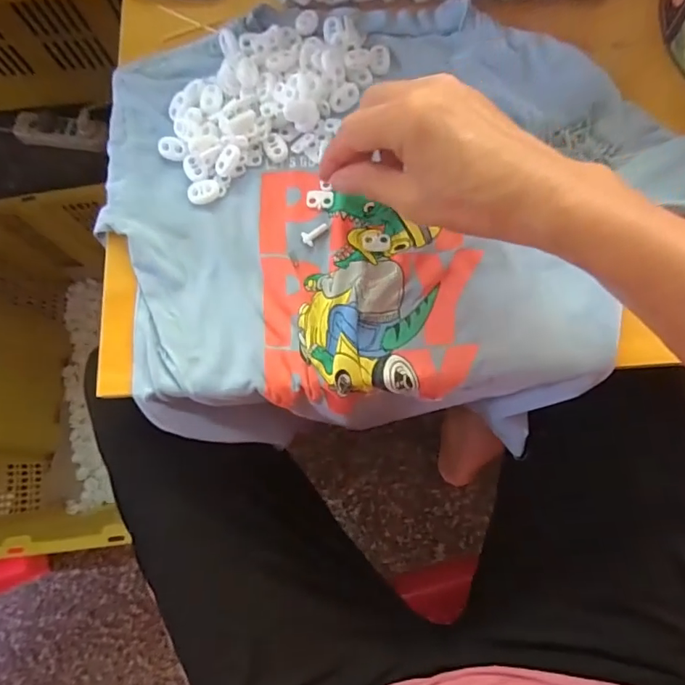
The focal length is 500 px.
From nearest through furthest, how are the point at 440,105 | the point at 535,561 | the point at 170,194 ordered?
the point at 440,105 → the point at 170,194 → the point at 535,561

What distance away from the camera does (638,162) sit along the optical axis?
32.4 cm

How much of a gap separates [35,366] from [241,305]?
2.055 feet

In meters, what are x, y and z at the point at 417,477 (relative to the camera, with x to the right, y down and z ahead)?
(0.122, 0.219, 0.809)

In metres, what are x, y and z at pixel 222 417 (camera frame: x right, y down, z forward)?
(-0.088, 0.055, 0.363)

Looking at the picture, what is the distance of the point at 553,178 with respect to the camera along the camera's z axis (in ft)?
0.766

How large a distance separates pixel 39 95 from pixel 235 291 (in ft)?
2.852

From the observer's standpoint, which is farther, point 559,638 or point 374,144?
point 559,638

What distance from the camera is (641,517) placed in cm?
36.8

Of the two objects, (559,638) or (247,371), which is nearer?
(247,371)

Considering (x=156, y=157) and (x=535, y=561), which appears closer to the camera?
(x=156, y=157)

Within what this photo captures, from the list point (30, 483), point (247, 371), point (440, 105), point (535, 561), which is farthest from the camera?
point (30, 483)

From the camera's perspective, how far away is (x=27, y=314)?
2.557 feet

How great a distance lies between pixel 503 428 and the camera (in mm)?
417

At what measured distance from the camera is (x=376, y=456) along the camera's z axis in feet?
2.676

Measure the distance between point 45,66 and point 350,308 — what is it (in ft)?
2.957

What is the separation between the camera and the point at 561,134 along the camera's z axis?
33.4cm

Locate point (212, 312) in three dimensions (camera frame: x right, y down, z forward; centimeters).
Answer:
(-8.6, -2.0, 32.8)

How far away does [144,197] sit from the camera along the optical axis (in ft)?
1.149

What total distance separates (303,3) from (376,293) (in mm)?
235

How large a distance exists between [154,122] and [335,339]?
0.209 meters

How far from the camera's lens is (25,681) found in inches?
30.97

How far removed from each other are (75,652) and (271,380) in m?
0.762
